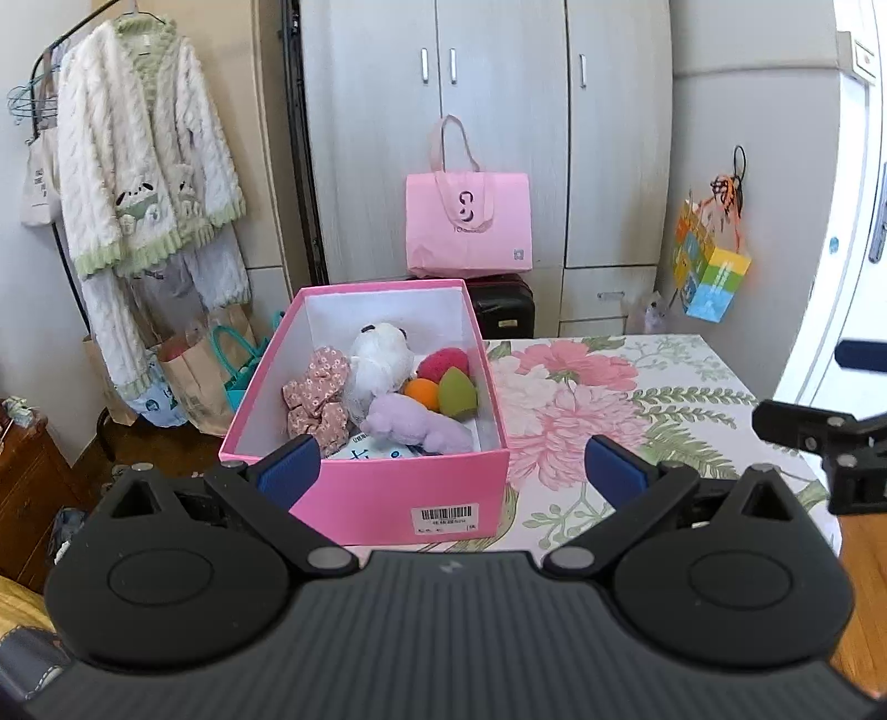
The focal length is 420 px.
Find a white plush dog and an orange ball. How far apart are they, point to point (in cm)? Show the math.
White plush dog: at (380, 358), depth ≈ 41.0 cm
Orange ball: at (423, 391), depth ≈ 43.3 cm
Gap across the image ≈ 5.4 cm
Depth gap = 43.3 − 41.0 = 2.3 cm
Distance = √(gap across the image² + depth gap²) = √(5.4² + 2.3²) = 5.9 cm
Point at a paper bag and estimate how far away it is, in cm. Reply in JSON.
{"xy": [195, 376], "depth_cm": 100.7}
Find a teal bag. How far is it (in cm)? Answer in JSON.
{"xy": [232, 388], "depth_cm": 101.9}
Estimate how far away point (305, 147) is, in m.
1.019
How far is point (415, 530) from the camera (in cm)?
30.4
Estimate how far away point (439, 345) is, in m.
0.544
